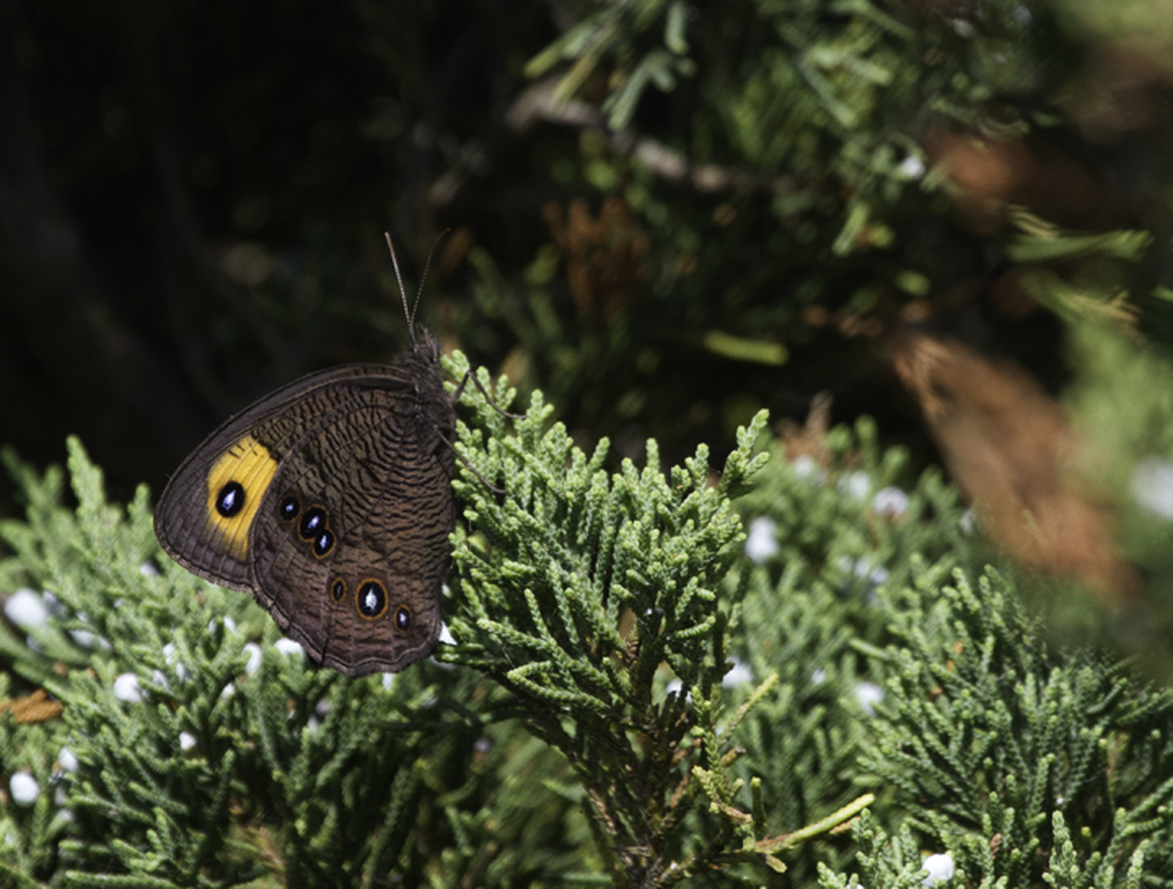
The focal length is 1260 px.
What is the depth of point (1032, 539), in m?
0.113
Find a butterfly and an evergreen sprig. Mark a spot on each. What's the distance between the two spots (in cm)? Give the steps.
Butterfly: pixel (331, 507), depth: about 12.9 cm
Evergreen sprig: pixel (610, 627), depth: about 10.3 cm
Difference across the image: about 2.9 cm
Depth difference = 12.9 - 10.3 = 2.6 cm
Total distance = sqrt(difference across the image^2 + depth difference^2) = sqrt(2.9^2 + 2.6^2) = 3.9 cm
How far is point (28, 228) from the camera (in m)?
0.177
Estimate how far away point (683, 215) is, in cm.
17.5
